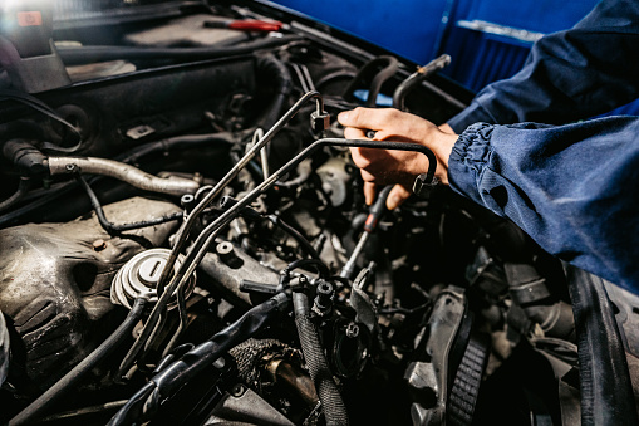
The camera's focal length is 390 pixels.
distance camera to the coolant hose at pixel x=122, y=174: 493 millimetres.
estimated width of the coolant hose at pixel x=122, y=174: 21 millimetres.
